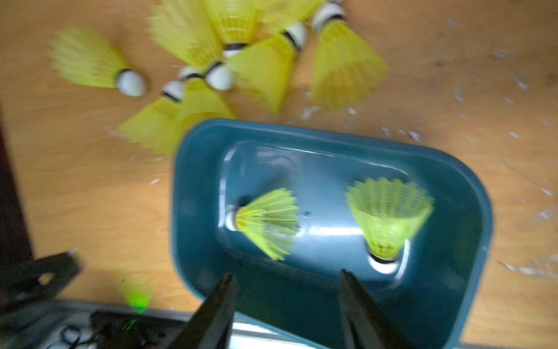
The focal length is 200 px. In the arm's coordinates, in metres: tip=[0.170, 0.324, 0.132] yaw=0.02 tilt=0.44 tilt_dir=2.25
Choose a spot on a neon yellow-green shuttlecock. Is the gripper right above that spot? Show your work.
Neon yellow-green shuttlecock: pixel (392, 207)
Going straight down, the gripper lands at: (312, 210)
Gap right in the picture ≈ 0.068 m
Gap up in the picture ≈ 0.018 m
Picture right, in the arm's axes = (cos(yaw), sin(yaw)) = (cos(0.02), sin(0.02)) = (1.000, 0.020)
Picture up, in the arm's axes = (-sin(yaw), cos(yaw)) = (-0.020, 1.000)
Move = gap right × picture right + gap up × picture up = 0.068 × (1.000, 0.020) + 0.018 × (-0.020, 1.000) = (0.068, 0.019) m
Target = tip + move = (0.170, 0.324) + (0.068, 0.019) = (0.238, 0.343) m
Distance to move = √(0.068² + 0.019²) = 0.071 m
Lined up (within 0.02 m)? 0.071 ≥ 0.02, so no
